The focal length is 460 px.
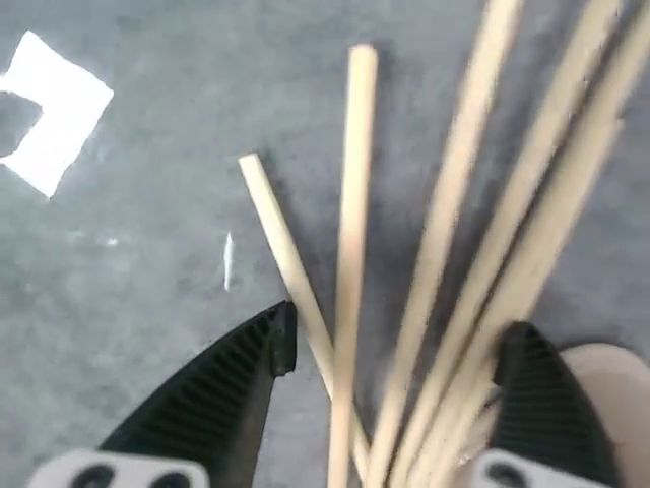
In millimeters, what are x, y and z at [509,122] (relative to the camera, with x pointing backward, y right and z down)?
(-115, 44, -31)

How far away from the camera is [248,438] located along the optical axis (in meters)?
0.094

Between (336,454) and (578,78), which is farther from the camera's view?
(336,454)

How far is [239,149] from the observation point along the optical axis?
114 mm

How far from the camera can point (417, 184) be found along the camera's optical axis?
12.0 cm

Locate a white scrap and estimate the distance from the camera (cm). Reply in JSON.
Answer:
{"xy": [51, 113], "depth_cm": 11.0}

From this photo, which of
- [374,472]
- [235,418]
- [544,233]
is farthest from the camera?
[374,472]

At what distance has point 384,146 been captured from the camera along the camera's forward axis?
11.6 centimetres

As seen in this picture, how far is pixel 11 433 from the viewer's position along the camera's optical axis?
148 millimetres

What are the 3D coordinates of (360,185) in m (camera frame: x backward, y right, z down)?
(-0.111, 0.006, -0.014)

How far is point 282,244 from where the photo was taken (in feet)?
0.389

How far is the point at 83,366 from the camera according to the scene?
138 mm

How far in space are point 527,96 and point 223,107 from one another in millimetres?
74

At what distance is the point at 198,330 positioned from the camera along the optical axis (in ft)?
0.439

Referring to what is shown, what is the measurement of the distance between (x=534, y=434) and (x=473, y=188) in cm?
6.3

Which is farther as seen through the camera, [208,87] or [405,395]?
[405,395]

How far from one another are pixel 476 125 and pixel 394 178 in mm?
24

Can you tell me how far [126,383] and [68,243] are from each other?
47 mm
